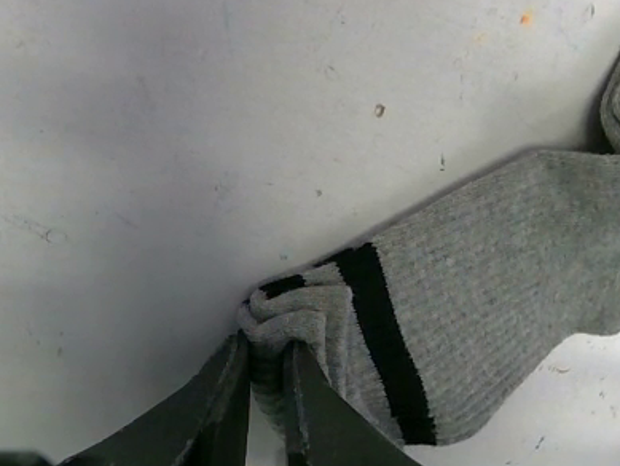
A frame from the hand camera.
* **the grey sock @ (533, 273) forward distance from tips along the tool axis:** 36mm.
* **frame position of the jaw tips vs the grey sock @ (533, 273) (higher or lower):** Lower.
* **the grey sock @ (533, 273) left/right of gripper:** Right.
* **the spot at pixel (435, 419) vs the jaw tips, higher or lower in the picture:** Lower.
